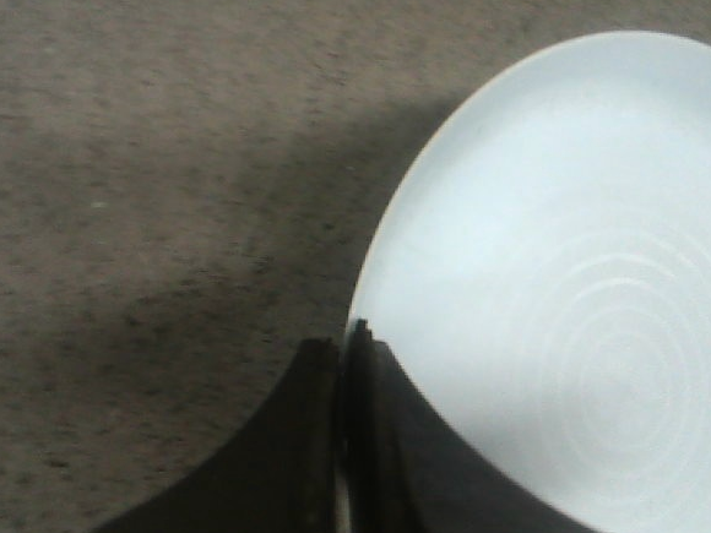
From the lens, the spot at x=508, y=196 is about 163 mm away.
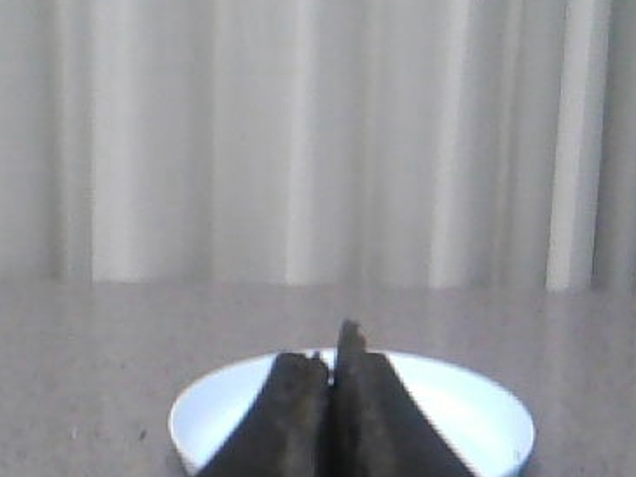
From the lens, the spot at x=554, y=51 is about 741 mm away.
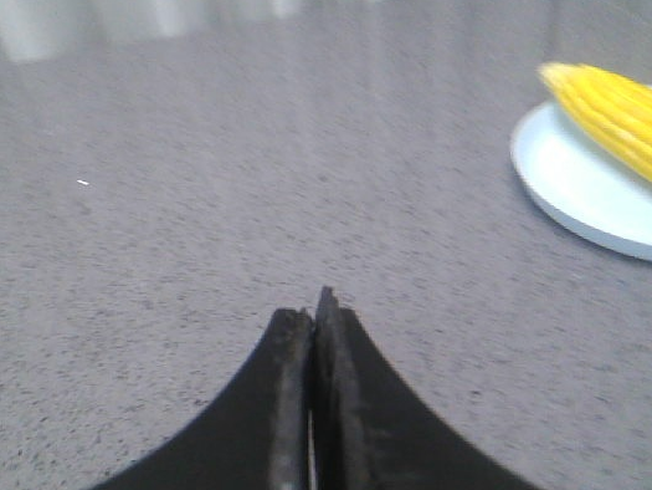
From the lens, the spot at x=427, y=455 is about 72 mm away.
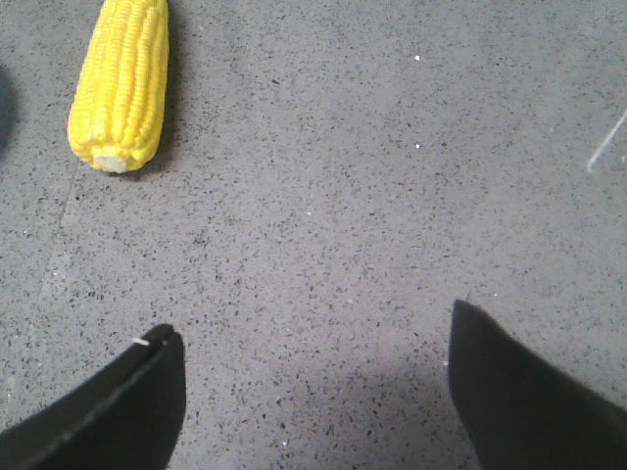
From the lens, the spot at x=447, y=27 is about 375 mm away.
